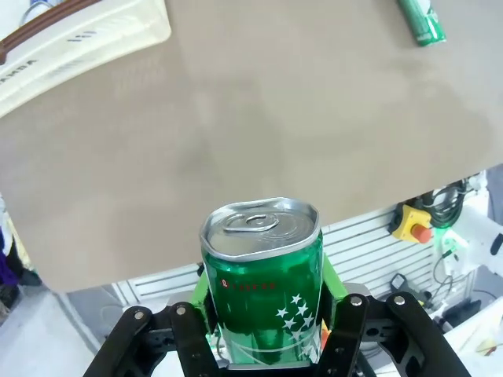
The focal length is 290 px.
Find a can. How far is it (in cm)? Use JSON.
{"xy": [262, 247], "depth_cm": 9.8}
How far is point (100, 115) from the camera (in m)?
0.369
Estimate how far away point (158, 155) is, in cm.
39.8
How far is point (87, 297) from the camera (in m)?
1.458
